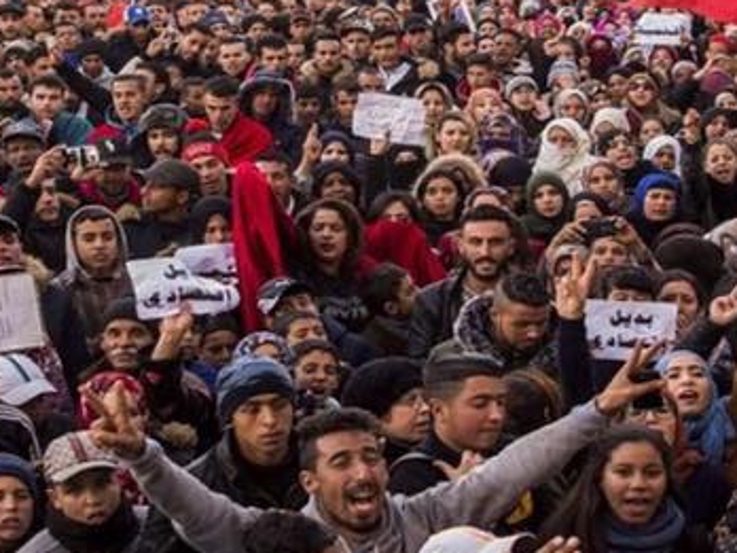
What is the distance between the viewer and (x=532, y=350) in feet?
18.9

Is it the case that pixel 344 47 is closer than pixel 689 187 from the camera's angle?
No

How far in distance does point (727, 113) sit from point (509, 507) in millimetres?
6525

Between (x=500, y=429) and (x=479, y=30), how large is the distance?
10.7 meters

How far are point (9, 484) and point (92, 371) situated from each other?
1.61m

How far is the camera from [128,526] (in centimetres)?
407

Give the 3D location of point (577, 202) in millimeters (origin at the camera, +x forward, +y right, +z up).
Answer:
(7743, 964, 342)

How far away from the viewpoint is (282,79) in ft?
34.3

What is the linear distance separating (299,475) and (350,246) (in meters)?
2.61

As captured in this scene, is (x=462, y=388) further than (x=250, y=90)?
No

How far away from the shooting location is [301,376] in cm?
537

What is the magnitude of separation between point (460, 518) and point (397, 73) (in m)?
8.25

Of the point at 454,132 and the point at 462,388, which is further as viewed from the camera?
the point at 454,132

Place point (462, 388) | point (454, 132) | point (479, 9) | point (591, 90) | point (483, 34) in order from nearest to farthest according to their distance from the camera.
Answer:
point (462, 388), point (454, 132), point (591, 90), point (483, 34), point (479, 9)

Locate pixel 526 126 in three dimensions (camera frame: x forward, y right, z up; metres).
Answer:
(11.13, 1.05, 1.00)

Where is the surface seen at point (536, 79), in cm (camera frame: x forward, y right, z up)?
(1332, 134, 157)

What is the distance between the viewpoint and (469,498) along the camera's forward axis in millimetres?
4184

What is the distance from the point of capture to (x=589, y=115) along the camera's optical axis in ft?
33.5

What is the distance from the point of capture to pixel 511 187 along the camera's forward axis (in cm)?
860

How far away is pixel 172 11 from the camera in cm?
1635

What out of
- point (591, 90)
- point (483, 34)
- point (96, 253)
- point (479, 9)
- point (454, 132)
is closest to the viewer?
point (96, 253)

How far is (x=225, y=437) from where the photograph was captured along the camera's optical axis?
4.53 metres

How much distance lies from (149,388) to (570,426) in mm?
1650
